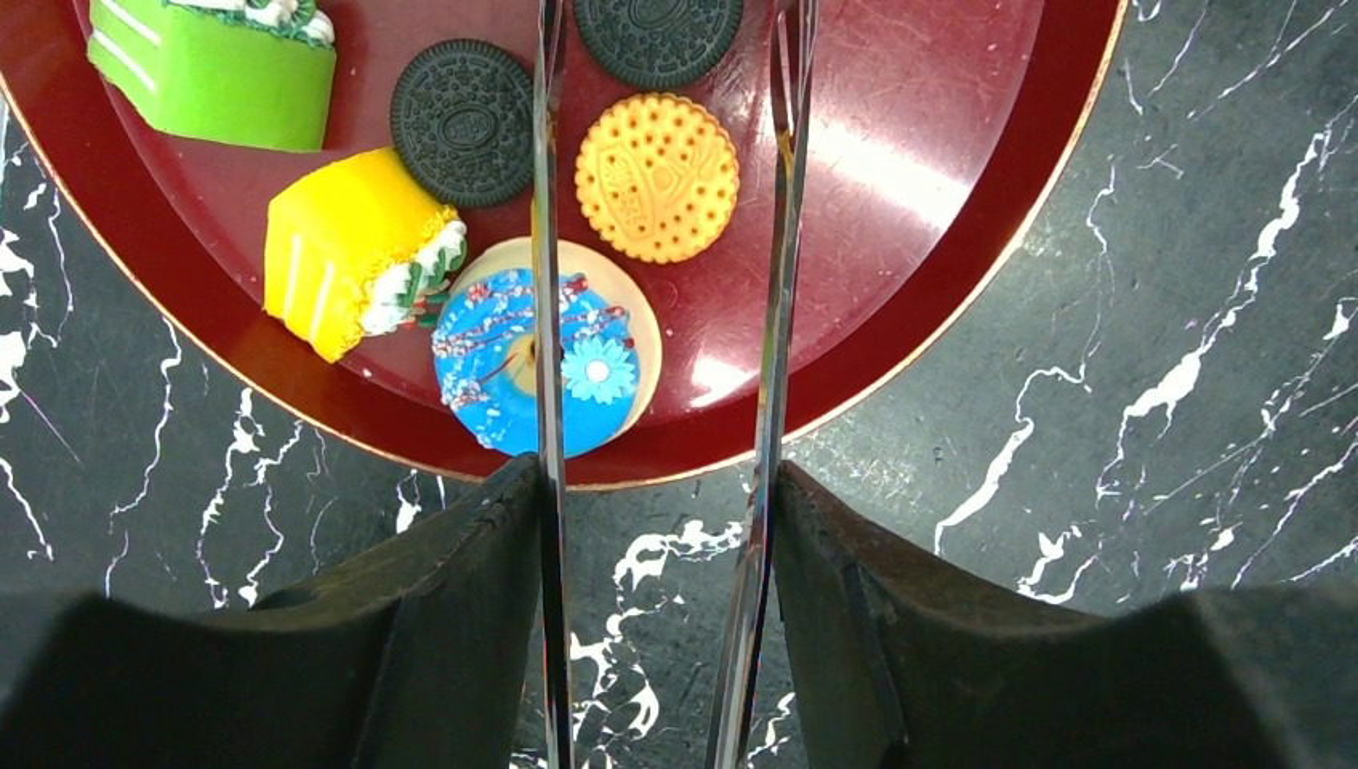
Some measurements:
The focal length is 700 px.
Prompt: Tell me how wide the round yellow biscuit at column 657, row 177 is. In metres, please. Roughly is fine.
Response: 0.05 m

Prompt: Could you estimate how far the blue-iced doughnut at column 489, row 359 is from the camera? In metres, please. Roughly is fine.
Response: 0.20 m

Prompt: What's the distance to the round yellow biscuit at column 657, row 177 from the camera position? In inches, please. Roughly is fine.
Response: 8 in

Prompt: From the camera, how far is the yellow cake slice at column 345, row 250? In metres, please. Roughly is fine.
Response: 0.18 m

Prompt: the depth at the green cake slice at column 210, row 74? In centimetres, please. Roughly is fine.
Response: 17 cm

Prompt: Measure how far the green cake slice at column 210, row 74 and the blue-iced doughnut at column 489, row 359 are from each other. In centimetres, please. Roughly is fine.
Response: 10 cm

